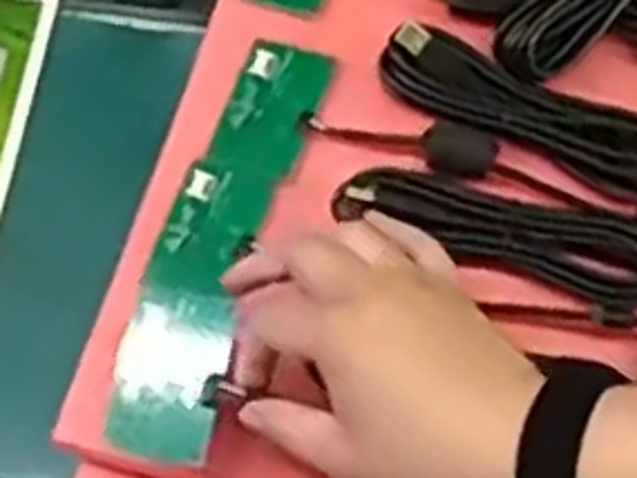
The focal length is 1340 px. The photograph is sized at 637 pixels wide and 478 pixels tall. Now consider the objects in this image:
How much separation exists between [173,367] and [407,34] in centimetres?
19.2

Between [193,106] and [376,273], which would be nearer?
[376,273]

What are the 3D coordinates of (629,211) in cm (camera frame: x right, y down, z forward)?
(14.4, -1.3, 62.3)

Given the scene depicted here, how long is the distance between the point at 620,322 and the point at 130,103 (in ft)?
1.12

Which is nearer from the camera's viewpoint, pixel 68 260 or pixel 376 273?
pixel 376 273

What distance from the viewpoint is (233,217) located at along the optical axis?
2.089ft

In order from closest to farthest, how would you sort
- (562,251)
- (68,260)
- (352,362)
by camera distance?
(352,362) → (562,251) → (68,260)

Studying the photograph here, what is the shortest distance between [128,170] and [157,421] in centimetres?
26.5

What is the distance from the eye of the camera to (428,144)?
629 millimetres

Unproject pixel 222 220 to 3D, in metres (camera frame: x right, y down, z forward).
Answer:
(-0.045, -0.009, 0.637)

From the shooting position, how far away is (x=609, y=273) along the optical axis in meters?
0.61

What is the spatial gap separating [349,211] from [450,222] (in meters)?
0.05

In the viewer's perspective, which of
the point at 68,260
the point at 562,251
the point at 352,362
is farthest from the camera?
the point at 68,260

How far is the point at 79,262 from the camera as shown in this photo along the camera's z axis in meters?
0.78

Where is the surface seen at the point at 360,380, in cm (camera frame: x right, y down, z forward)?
(1.6, 5.2, 50.3)

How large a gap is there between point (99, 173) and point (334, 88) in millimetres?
200

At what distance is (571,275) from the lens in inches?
23.97

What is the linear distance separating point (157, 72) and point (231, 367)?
0.30m

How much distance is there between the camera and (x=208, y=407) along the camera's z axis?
1.835ft

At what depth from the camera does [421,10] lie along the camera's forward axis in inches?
25.88

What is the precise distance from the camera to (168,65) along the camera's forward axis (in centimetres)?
80.8

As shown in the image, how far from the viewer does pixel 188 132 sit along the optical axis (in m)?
0.66

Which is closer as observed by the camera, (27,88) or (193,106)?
(193,106)
